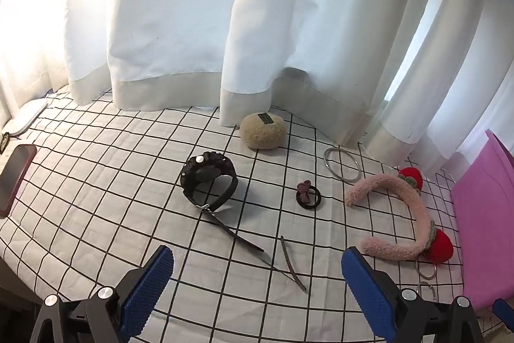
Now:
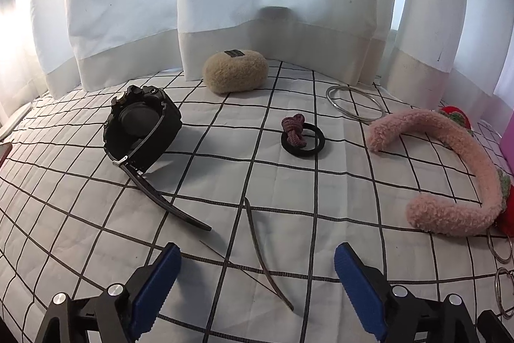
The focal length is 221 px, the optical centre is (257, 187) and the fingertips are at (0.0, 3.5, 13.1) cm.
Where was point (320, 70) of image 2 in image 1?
[320, 128]
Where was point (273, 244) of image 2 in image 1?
[293, 259]
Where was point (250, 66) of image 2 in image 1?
[277, 133]
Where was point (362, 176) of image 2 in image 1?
[339, 222]
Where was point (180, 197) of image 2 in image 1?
[241, 230]
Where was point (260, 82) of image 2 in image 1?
[280, 143]
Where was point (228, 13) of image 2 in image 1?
[264, 81]
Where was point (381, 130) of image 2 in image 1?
[355, 194]
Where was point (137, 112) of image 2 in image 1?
[209, 170]
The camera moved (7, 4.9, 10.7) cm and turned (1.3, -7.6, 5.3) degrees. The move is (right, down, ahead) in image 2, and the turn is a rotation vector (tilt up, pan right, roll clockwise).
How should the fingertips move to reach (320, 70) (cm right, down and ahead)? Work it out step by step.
In image 1: (320, 128)
Lens distortion: too large to triangulate
Depth ~ 25.9 cm
Right of the camera ~ 8.5 cm
Down from the camera ~ -15.8 cm
From the fingertips = (right, down, depth) - fingertips = (8.5, -15.8, 25.9) - (0.0, 3.5, 13.1) = (8.5, -19.3, 12.8) cm
Would the fingertips close on that exact spot? no
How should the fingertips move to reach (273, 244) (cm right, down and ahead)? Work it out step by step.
In image 1: (293, 259)
Lens distortion: too large to triangulate
Depth ~ 12.0 cm
Right of the camera = (x - centre x) * depth / focal length = (273 - 257) * 12.0 / 221 = 0.9 cm
Down from the camera = (y - centre y) * depth / focal length = (244 - 187) * 12.0 / 221 = 3.1 cm
From the fingertips = (right, down, depth) - fingertips = (0.9, 3.1, 12.0) - (0.0, 3.5, 13.1) = (0.9, -0.4, -1.1) cm
Would the fingertips close on that exact spot? yes
